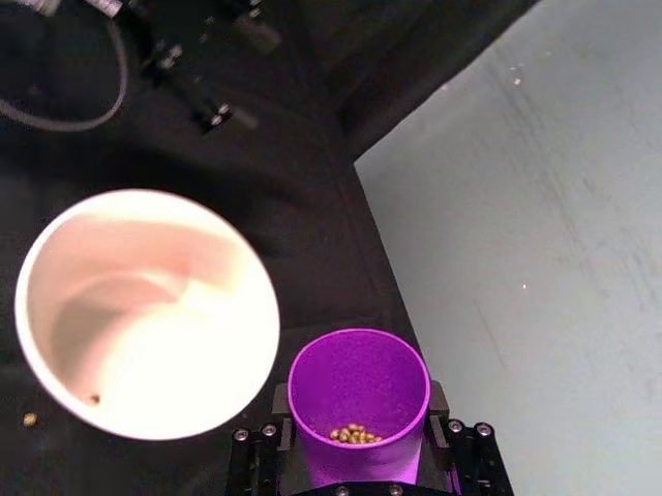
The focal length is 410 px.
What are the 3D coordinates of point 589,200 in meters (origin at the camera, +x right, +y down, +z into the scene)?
(0.390, -0.072, 0.609)

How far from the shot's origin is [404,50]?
73.1cm

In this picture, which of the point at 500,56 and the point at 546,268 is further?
the point at 500,56

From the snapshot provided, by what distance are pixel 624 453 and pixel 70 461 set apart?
2.223 feet

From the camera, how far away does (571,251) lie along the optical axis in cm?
62.3

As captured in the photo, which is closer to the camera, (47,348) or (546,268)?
(47,348)

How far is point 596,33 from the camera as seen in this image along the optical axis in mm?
614

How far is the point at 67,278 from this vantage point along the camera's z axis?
0.737ft

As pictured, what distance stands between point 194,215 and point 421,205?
2.077 ft

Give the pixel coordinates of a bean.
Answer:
(93, 399)

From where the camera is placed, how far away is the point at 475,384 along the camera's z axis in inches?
28.38

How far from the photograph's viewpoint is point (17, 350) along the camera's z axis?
8.59 inches

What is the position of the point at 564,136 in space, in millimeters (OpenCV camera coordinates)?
(369, -176, 637)

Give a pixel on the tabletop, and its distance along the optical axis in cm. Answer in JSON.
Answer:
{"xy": [62, 138], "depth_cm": 29.1}

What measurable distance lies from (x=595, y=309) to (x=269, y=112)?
0.541m

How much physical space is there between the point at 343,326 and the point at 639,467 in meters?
0.494

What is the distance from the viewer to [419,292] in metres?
0.810

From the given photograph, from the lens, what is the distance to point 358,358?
166 mm

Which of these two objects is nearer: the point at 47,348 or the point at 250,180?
the point at 47,348
